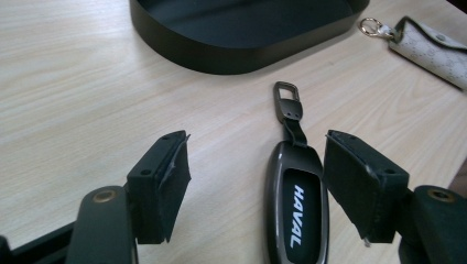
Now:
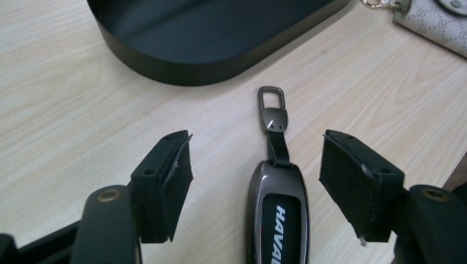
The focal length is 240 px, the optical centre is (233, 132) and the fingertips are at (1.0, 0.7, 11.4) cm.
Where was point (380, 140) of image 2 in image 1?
[386, 141]
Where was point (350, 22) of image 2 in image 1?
[352, 44]
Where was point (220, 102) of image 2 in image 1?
[239, 91]
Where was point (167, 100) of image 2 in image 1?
[189, 82]
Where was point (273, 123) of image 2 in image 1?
[290, 111]
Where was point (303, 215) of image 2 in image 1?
[322, 193]
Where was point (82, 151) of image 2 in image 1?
[102, 115]
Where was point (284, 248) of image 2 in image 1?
[304, 225]
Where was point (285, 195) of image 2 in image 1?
[305, 171]
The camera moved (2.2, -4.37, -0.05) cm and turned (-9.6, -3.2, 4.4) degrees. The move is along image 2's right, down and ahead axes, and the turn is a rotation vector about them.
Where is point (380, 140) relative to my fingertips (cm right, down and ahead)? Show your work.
Match in image 1: (386, 141)
Lens distortion: small
With the camera's turn undone = (386, 141) rotated by (9.6, 3.2, -4.4) degrees = (406, 87)
Shift in y = 87 - 140 = -53 px
Pixels from centre = 87 - 132 = -45 px
Depth = (focal length × move down - pixels from centre × move ahead) / shift = (240 × (-4.37) - (-45) × (-0.05)) / (-53) = (-1048.8 - 2.25) / (-53) = -1051.05 / (-53) = 19.8 cm
Right of the camera = (x - centre x) × depth / focal length = (380 - 233) × 19.8 / 240 = 12.1 cm
Down from the camera = (y - centre y) × depth / focal length = (140 - 132) × 19.8 / 240 = 0.7 cm
Offset = (right, down, depth) - fingertips = (12.1, 0.7, 19.8) - (1.0, 0.7, 11.4) = (11.1, 0.0, 8.4) cm
Is that point where the fingertips would close? no
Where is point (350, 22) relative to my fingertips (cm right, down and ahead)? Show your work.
Match in image 1: (352, 44)
Lens distortion: small
With the camera's turn undone = (352, 44) rotated by (9.6, 3.2, -4.4) degrees = (371, -20)
Shift in y = -20 - 22 = -42 px
Pixels from centre = -20 - 132 = -152 px
Depth = (focal length × move down - pixels from centre × move ahead) / shift = (240 × (-4.37) - (-152) × (-0.05)) / (-42) = (-1048.8 - 7.6) / (-42) = -1056.4 / (-42) = 25.2 cm
Right of the camera ≈ 12.4 cm
Down from the camera ≈ -11.7 cm
Offset = (right, down, depth) - fingertips = (12.4, -11.7, 25.2) - (1.0, 0.7, 11.4) = (11.4, -12.4, 13.8) cm
Is that point where the fingertips would close? no
